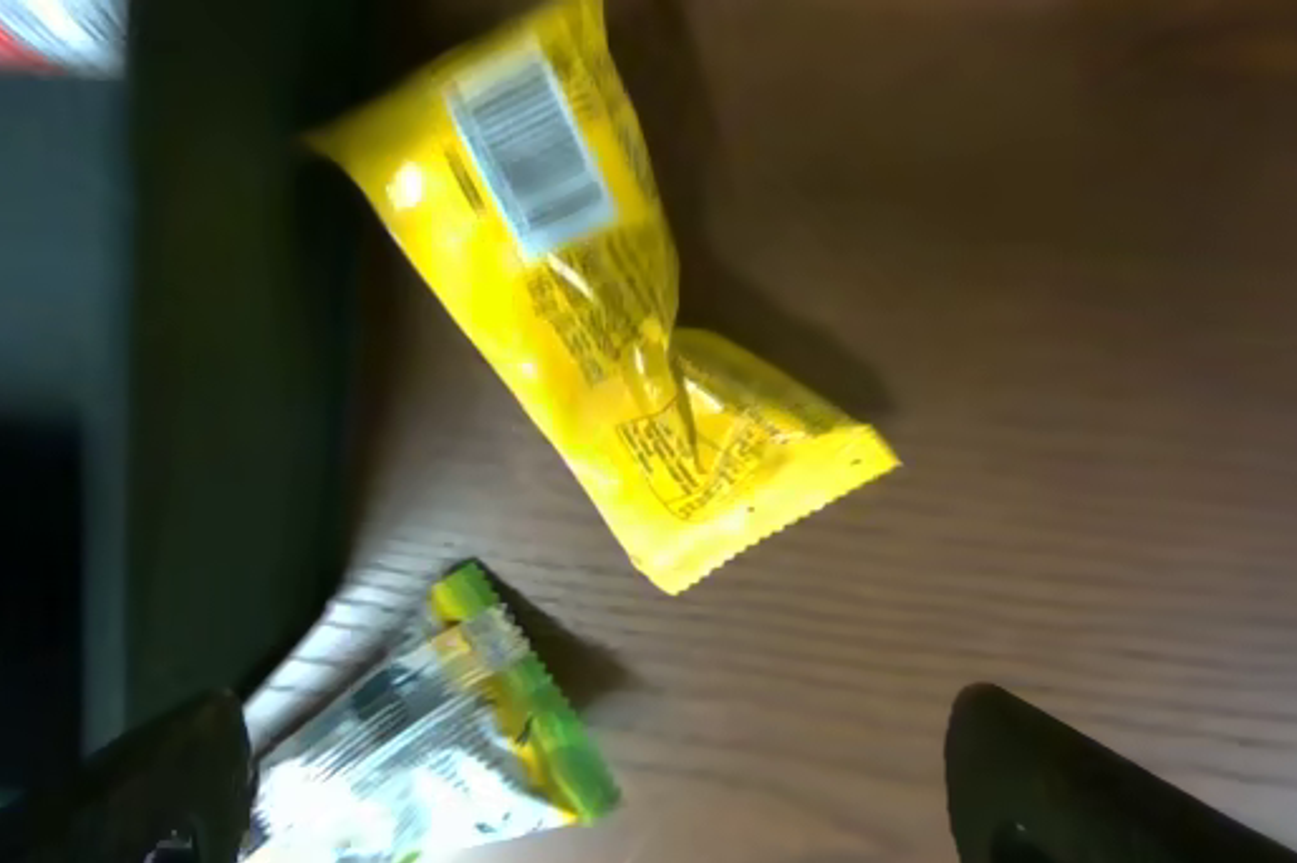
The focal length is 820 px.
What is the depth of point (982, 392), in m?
0.170
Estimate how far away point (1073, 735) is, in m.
0.077
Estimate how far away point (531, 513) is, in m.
0.178
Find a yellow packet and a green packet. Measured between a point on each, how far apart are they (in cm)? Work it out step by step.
Yellow packet: pixel (594, 291), depth ≈ 13.9 cm
Green packet: pixel (430, 760), depth ≈ 16.3 cm
Difference in the image plane ≈ 9.5 cm
Depth difference = 16.3 - 13.9 = 2.4 cm
Distance = √(difference in the image plane² + depth difference²) = √(9.5² + 2.4²) = 9.8 cm
